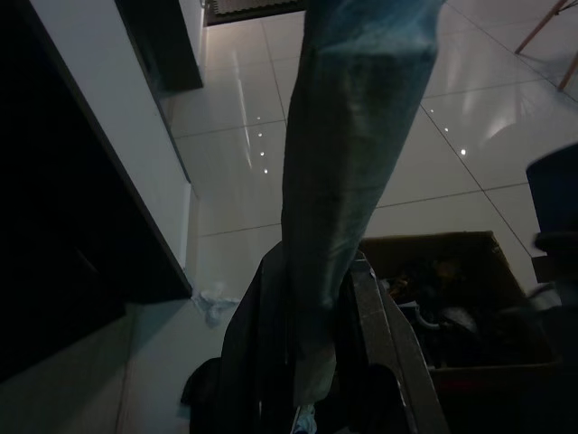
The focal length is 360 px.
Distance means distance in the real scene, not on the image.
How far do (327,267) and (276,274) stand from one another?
12 mm

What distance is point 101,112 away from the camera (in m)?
0.568

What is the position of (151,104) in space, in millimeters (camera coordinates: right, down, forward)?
(-320, -264, 830)

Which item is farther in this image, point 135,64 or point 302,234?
point 135,64

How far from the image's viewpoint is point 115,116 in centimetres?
61.8

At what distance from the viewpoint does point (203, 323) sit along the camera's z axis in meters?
0.850

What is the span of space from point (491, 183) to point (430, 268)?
1.521 ft

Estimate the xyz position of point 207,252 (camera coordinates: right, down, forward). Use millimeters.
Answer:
(-222, 90, 972)

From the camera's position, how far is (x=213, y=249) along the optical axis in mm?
979

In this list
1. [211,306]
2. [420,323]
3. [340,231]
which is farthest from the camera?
[211,306]

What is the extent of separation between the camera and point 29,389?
0.804m

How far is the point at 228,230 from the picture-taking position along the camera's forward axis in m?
1.014

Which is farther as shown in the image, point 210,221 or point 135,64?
point 210,221

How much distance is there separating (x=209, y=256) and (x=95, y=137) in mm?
488

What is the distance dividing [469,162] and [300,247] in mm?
1177

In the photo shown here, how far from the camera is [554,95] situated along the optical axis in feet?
4.134

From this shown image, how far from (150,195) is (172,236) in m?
0.123

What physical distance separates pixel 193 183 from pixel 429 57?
3.753 ft

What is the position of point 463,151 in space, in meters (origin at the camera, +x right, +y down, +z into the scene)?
(0.542, -0.212, 1.127)

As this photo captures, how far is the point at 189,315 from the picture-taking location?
34.12 inches

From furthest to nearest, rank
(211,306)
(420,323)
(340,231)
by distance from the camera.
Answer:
1. (211,306)
2. (420,323)
3. (340,231)

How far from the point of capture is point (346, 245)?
6.6 centimetres
